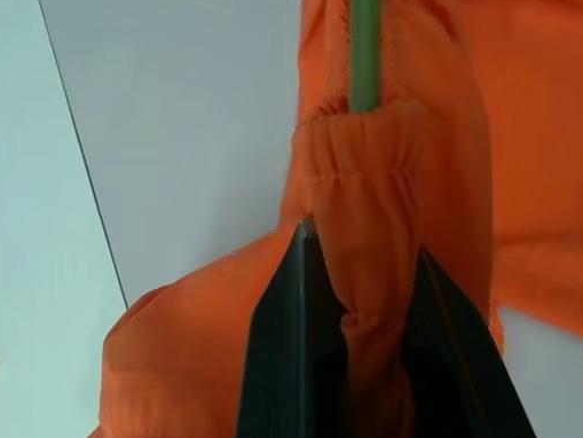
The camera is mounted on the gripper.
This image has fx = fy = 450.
Depth to the surface at (385, 321), please.
Roughly 0.06 m.
From this vantage point, how far off is the surface at (96, 303)?
Roughly 0.32 m.
Let me know whether the surface at (463, 194) is farther from the camera than 0.042 m.
Yep.
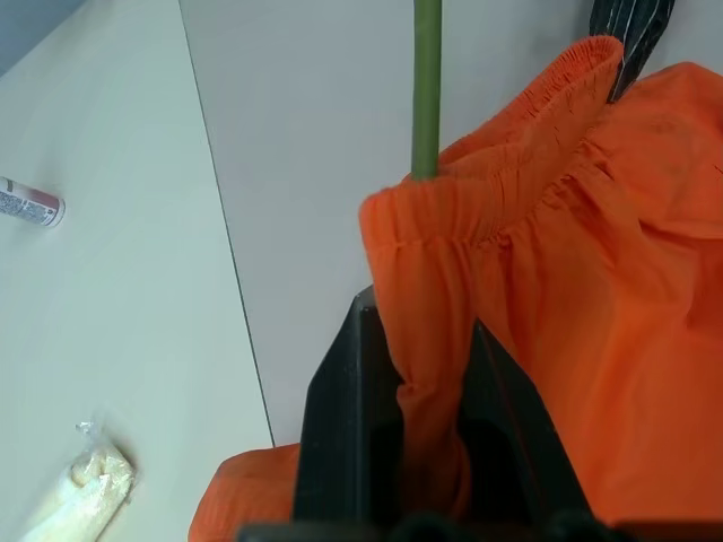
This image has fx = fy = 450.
Depth to the surface at (416, 422), please.
Roughly 0.06 m.
From this vantage point, how far off is the surface at (173, 236)?
Roughly 0.41 m.
Let me know whether the surface at (442, 477) is farther from the camera than 0.03 m.
Yep.
